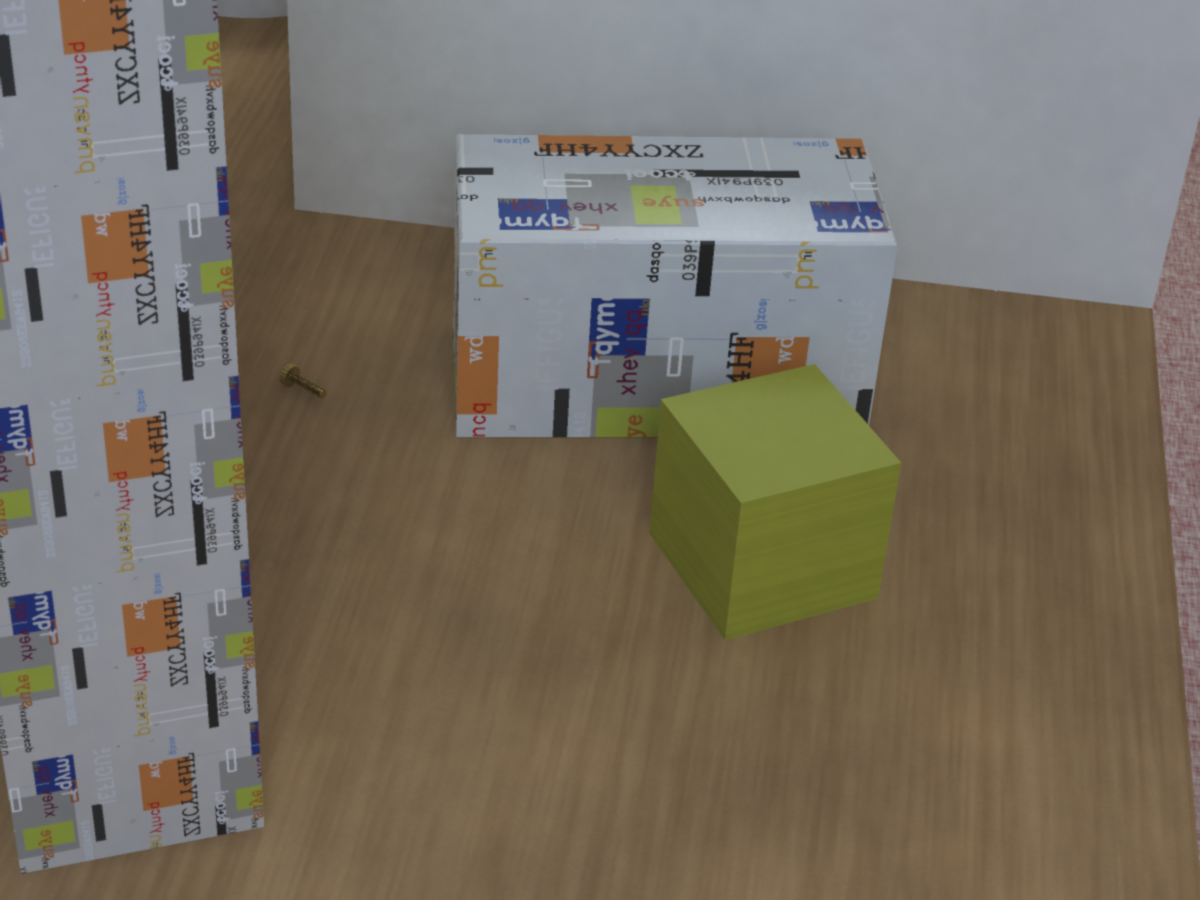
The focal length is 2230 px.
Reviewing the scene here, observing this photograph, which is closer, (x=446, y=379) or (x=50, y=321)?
(x=50, y=321)

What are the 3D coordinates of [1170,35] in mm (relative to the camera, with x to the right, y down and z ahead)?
(180, -131, 704)

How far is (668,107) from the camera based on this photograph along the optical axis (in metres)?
0.743

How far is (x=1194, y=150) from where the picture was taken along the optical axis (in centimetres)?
266.5

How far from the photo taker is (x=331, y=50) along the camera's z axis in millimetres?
746

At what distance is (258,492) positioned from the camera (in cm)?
66.1

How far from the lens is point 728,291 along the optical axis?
0.660m

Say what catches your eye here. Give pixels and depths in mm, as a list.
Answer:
- cube [772,499]: 595 mm
- bolt [294,378]: 699 mm

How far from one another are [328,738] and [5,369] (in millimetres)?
167

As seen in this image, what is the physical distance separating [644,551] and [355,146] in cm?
20.4

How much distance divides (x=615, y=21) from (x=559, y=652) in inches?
8.90

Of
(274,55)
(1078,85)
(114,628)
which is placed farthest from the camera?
(274,55)

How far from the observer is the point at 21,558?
48.3 cm

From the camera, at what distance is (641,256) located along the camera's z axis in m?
0.650

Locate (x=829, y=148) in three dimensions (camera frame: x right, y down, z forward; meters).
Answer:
(0.072, -0.094, 0.695)

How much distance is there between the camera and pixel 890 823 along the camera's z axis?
22.41 inches

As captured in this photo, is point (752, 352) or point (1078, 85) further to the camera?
point (1078, 85)

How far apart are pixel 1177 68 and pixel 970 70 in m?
0.065
